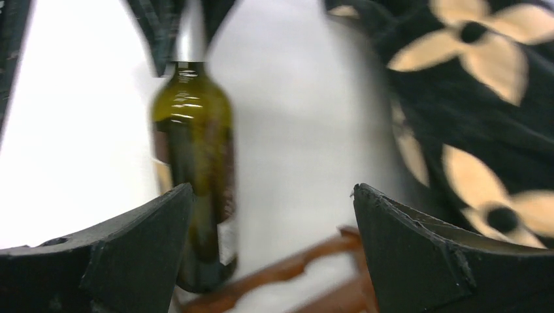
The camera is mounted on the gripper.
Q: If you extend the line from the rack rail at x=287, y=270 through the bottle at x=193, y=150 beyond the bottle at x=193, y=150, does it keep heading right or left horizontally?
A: left
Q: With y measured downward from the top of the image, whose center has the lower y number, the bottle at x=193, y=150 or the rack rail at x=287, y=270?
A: the bottle
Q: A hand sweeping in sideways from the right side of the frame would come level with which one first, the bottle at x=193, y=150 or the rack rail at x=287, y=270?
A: the rack rail
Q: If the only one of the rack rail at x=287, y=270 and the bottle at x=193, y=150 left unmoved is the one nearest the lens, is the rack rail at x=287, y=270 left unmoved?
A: no
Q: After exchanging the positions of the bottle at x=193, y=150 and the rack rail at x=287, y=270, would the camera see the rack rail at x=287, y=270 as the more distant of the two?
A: no
